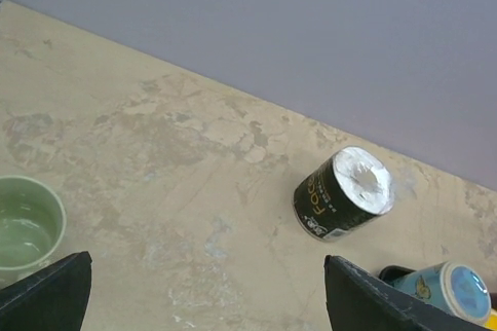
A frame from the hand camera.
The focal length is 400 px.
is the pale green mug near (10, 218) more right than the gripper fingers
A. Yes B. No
B
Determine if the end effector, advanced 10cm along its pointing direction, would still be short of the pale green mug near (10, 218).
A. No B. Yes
B
